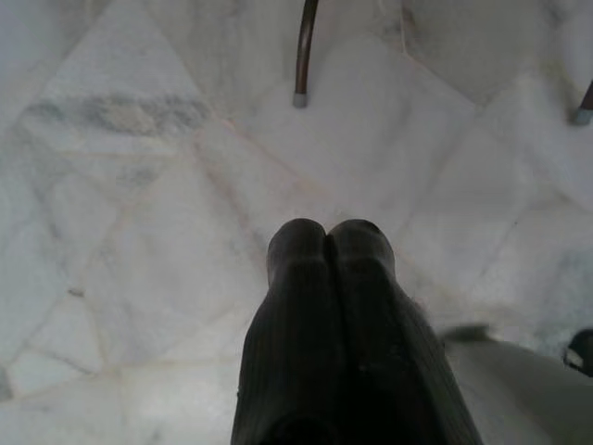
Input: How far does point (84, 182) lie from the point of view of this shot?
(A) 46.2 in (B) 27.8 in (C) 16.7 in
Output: (B) 27.8 in
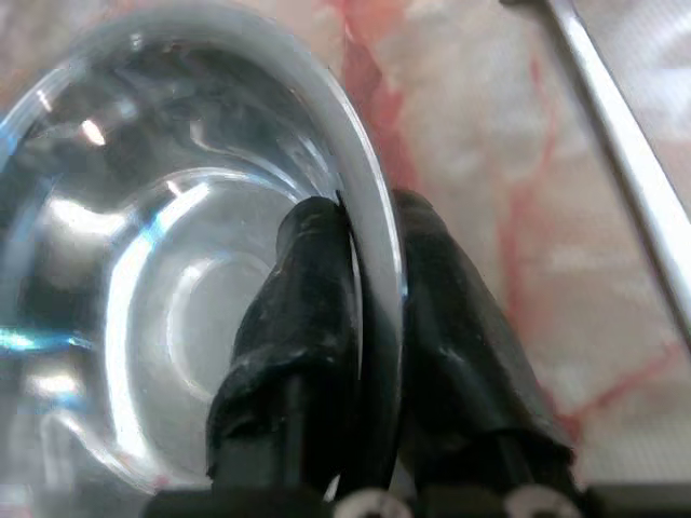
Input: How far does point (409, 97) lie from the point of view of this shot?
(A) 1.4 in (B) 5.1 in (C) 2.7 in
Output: (B) 5.1 in
